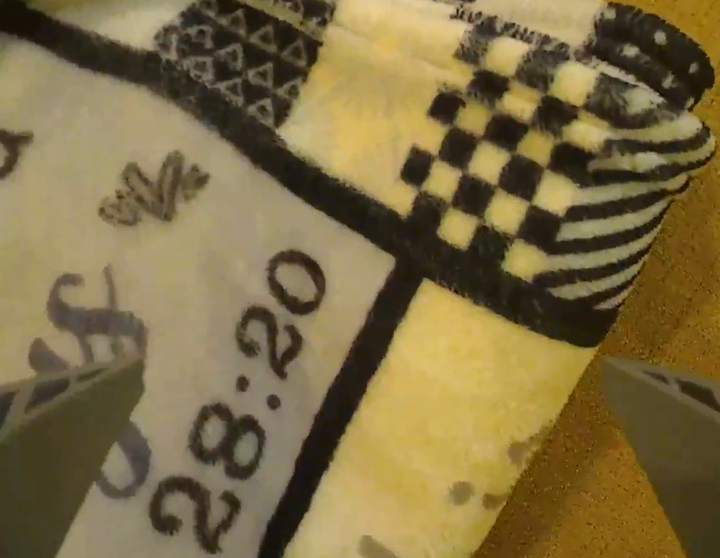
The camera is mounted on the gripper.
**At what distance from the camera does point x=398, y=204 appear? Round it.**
Estimated at 0.19 metres.

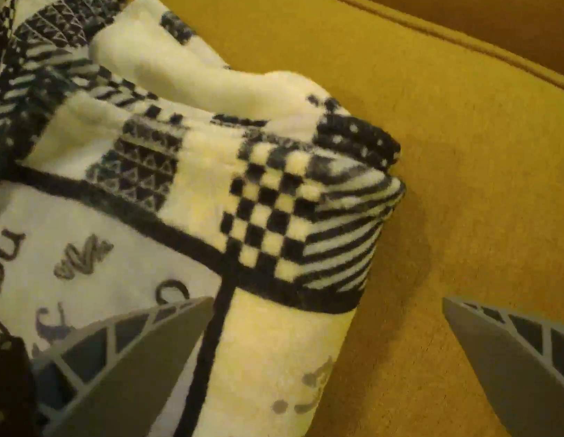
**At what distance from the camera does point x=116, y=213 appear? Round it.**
Estimated at 0.19 metres.

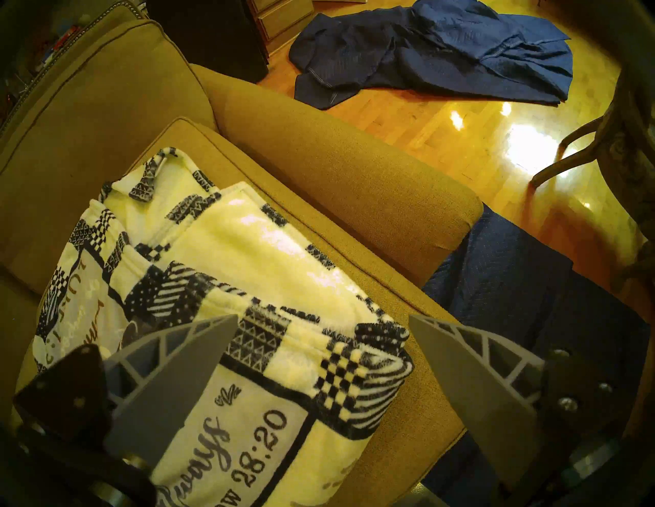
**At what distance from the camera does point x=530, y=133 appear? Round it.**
Estimated at 1.03 metres.

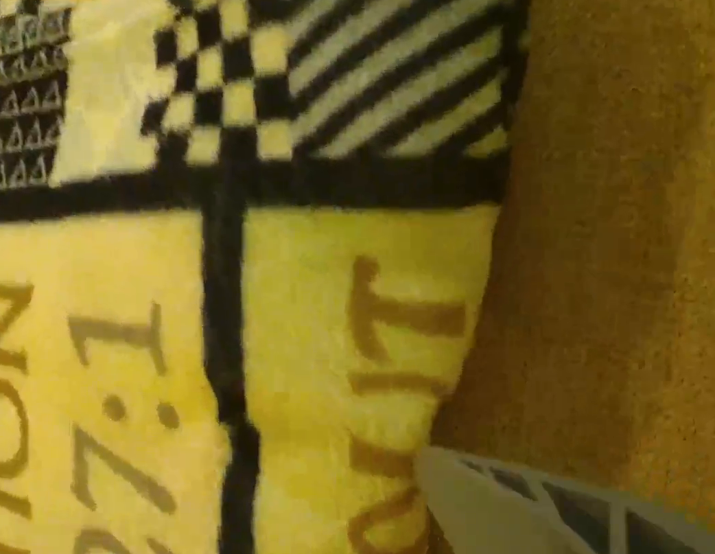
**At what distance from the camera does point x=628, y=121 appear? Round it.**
Estimated at 0.18 metres.

